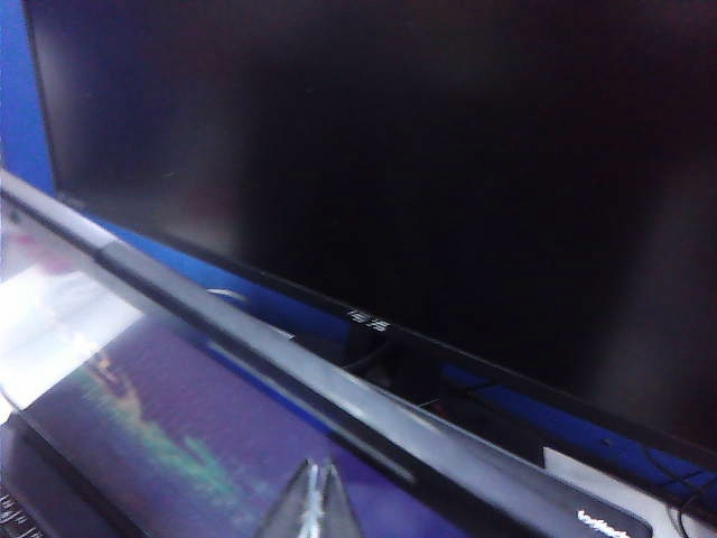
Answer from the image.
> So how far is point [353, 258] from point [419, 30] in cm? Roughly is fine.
Approx. 13 centimetres
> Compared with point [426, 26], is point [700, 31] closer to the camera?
Yes
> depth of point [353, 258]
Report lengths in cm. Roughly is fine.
Approx. 31 centimetres
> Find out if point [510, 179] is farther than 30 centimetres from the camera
No
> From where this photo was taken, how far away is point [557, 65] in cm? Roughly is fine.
Approx. 21 centimetres
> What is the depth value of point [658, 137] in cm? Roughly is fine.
Approx. 21 centimetres
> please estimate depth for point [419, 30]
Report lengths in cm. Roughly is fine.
Approx. 24 centimetres
